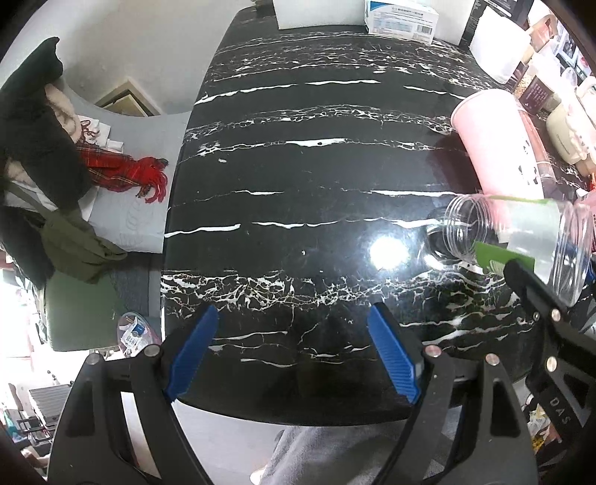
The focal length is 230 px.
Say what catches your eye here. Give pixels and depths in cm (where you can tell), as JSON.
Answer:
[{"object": "black marble table", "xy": [298, 186], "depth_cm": 21.0}, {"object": "jar", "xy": [522, 238]}]

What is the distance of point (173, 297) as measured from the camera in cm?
20.5

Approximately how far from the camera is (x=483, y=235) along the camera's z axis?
4.95 inches

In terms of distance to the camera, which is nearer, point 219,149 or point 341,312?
point 341,312

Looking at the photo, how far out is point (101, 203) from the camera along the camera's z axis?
515mm

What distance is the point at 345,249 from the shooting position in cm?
19.2

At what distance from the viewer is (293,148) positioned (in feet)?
0.72

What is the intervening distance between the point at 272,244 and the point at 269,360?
0.10 meters

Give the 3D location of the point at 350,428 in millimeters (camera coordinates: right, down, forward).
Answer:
(53, 178, 156)

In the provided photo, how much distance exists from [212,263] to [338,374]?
5.98 inches

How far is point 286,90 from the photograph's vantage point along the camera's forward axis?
240 mm

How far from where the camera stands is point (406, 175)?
0.647 ft

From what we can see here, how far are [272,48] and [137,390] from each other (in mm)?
412

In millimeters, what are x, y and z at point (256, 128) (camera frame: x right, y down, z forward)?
(-42, -122, 232)

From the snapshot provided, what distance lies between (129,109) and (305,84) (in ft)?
2.65

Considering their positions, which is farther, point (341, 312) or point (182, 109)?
point (182, 109)

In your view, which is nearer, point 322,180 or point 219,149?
point 322,180

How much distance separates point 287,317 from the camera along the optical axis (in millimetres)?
186
